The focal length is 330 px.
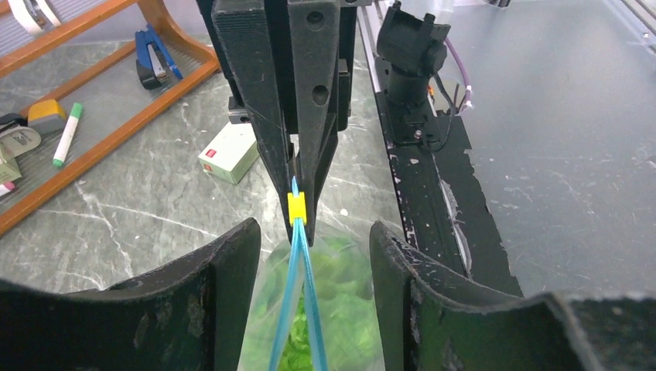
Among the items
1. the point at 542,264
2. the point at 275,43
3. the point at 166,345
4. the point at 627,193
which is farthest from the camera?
the point at 627,193

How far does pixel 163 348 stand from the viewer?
0.062 meters

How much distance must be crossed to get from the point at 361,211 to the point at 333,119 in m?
0.263

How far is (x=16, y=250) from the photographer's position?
0.430 m

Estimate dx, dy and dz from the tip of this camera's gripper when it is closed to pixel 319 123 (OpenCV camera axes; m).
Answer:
(0.003, -0.048, 0.011)

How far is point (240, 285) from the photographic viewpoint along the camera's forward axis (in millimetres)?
115

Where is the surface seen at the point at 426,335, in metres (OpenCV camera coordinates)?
(0.018, 0.027, 0.061)

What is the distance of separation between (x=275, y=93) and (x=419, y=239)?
317 mm

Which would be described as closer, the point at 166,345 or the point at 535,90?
the point at 166,345

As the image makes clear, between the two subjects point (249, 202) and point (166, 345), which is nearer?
point (166, 345)

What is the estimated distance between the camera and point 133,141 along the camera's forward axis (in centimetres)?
52.0

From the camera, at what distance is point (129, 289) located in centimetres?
7.3

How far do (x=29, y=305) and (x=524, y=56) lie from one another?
0.718 m

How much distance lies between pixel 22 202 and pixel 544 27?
0.909 m

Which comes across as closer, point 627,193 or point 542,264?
point 542,264

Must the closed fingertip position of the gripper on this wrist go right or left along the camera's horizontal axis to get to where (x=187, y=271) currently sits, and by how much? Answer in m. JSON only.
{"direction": "left", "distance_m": 0.030}

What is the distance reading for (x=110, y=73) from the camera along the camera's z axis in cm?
58.9

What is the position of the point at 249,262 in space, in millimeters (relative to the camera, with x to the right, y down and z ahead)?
(-30, 29, 127)

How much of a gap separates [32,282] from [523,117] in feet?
2.337

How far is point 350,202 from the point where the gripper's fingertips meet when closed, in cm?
30.3

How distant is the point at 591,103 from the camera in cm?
52.7

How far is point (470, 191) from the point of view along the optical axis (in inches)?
17.55

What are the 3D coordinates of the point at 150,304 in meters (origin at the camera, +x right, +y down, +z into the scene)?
(-0.031, 0.021, 0.058)

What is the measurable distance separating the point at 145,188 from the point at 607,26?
864 millimetres

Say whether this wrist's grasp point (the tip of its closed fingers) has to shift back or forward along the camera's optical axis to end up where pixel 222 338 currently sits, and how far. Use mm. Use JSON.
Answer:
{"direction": "back", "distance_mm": 53}

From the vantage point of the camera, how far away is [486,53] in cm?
59.5

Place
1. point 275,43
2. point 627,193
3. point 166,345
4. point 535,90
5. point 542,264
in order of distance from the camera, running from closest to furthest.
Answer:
point 166,345, point 275,43, point 542,264, point 627,193, point 535,90
